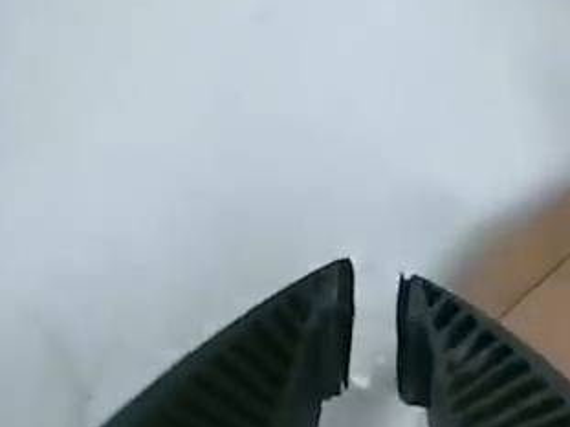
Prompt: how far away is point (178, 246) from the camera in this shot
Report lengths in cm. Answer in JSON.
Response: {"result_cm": 40.8}

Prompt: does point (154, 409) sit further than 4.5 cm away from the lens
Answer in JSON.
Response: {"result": true}

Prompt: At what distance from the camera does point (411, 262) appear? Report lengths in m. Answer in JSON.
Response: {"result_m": 0.381}

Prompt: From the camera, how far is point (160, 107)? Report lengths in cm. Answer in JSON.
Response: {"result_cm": 46.0}

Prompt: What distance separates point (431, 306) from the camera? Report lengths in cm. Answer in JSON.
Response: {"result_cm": 12.2}

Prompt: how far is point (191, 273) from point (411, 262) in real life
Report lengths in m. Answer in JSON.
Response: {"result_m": 0.103}

